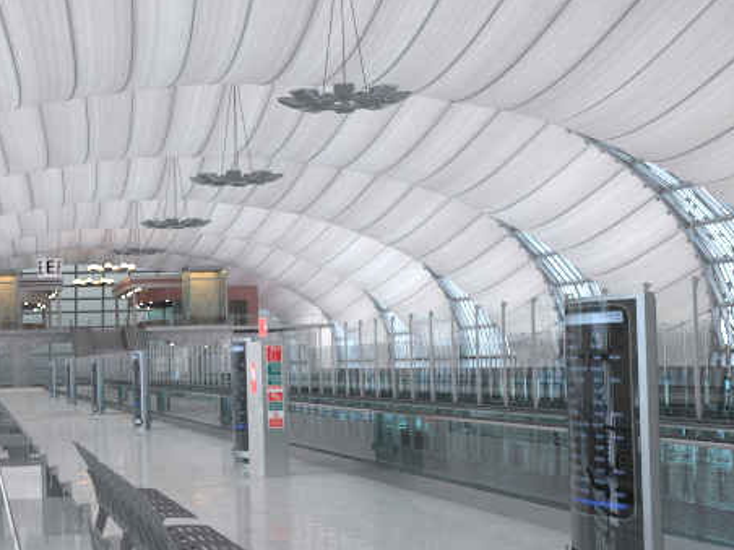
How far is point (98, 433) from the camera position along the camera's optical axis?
3235 centimetres

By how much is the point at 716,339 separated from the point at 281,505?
480 cm

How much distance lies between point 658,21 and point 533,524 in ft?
127

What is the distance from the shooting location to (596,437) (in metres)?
9.09

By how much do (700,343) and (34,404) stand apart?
4995 centimetres

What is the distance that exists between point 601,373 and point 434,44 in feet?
138

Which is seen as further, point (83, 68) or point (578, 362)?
point (83, 68)

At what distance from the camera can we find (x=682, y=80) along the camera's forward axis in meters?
51.7

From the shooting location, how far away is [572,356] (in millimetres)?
9405

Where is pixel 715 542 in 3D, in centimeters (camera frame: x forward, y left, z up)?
(1024, -239, -186)

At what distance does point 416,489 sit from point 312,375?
12.0 meters

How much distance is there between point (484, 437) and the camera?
14.7 meters

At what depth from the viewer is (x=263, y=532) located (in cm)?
1278

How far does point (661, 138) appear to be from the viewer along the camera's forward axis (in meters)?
55.2

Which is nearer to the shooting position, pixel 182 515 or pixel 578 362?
pixel 578 362

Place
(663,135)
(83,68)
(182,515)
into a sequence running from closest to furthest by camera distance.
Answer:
(182,515) < (83,68) < (663,135)

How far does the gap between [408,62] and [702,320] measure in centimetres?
3879

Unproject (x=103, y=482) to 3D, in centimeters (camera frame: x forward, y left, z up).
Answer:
(1077, 200, -158)

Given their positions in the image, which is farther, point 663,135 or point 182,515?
point 663,135

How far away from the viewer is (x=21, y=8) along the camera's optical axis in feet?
144

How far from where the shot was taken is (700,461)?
34.4 ft

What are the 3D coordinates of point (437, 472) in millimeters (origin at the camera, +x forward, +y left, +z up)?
(16113, -774, -2203)

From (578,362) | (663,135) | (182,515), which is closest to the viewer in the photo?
(578,362)
